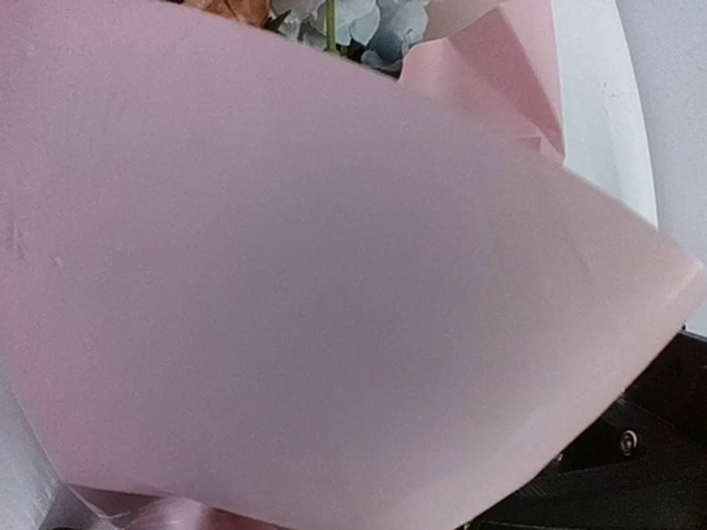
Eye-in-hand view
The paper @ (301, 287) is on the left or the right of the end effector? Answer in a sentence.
To grasp the paper @ (301, 287), the jaws have to slide left.
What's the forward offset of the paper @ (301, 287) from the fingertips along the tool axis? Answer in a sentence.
The forward offset of the paper @ (301, 287) from the gripper's fingertips along the gripper's axis is 1.9 cm.
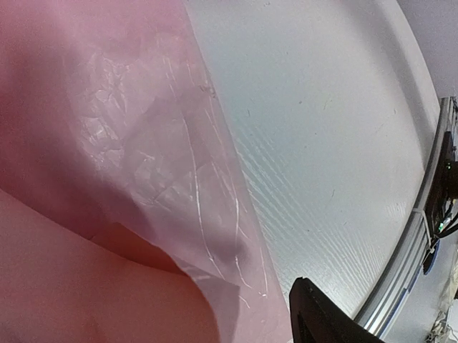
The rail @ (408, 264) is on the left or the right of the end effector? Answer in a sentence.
To grasp the rail @ (408, 264), the jaws have to slide right.
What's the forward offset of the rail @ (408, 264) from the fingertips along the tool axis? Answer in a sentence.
The forward offset of the rail @ (408, 264) from the gripper's fingertips along the gripper's axis is 9.6 cm.
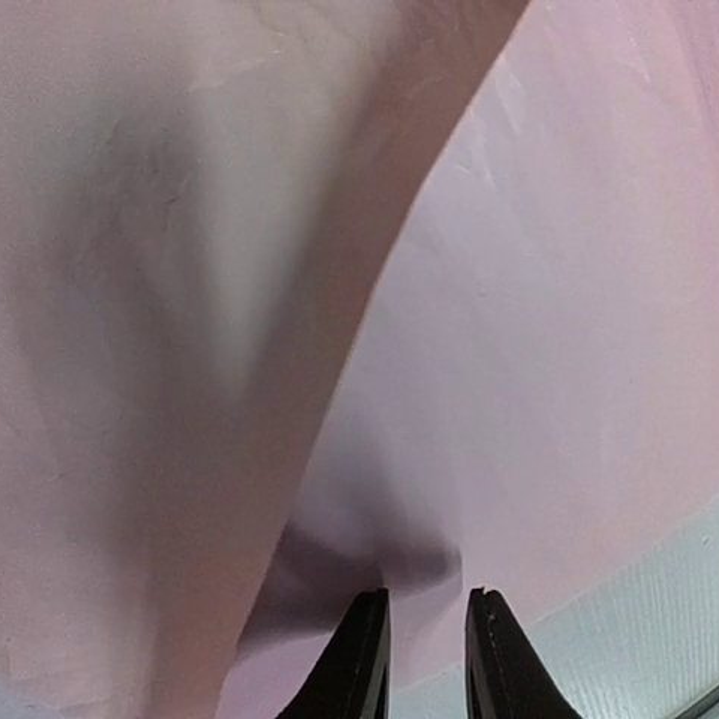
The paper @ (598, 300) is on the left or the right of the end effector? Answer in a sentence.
To grasp the paper @ (598, 300), the jaws have to slide right.
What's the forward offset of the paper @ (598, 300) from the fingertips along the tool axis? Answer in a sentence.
The forward offset of the paper @ (598, 300) from the gripper's fingertips along the gripper's axis is 8.4 cm.
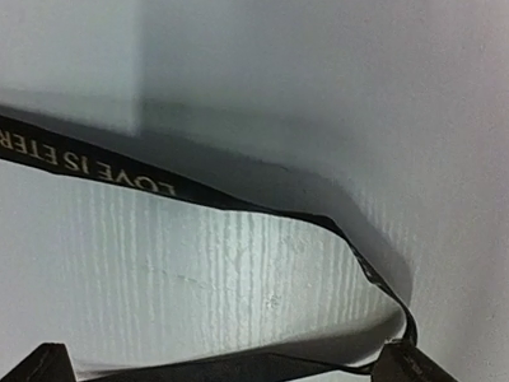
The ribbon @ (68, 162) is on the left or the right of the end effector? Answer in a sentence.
To grasp the ribbon @ (68, 162), the jaws have to slide left.
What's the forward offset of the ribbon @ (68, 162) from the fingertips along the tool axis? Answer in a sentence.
The forward offset of the ribbon @ (68, 162) from the gripper's fingertips along the gripper's axis is 9.6 cm.
